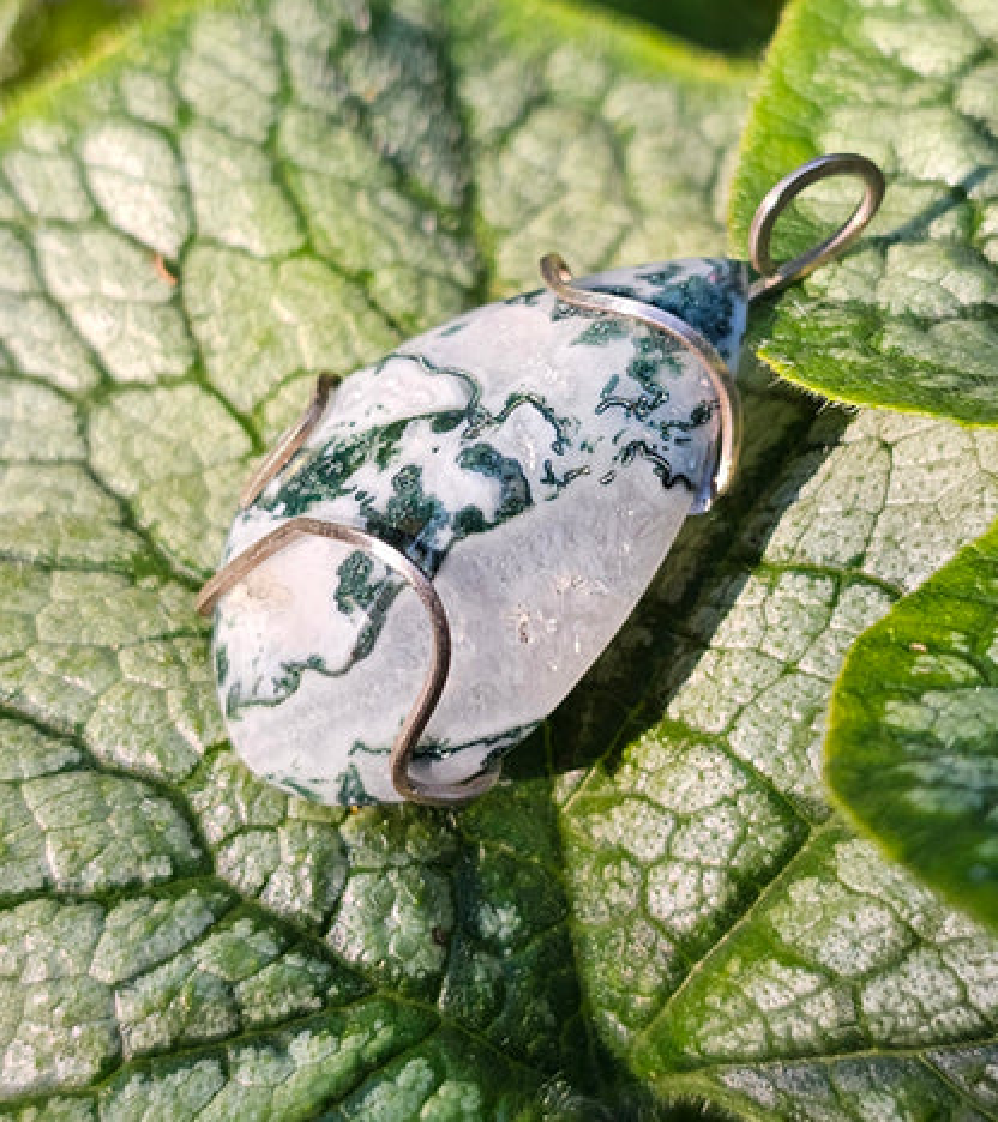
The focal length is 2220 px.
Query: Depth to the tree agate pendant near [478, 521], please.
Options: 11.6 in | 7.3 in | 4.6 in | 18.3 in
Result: 4.6 in
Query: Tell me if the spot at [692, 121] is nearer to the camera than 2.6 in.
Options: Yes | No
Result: No
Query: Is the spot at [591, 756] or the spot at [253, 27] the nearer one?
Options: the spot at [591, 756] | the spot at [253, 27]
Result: the spot at [591, 756]
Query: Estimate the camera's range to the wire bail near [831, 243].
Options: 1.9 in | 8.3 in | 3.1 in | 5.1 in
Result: 5.1 in
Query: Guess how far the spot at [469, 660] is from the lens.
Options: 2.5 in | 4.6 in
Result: 4.6 in
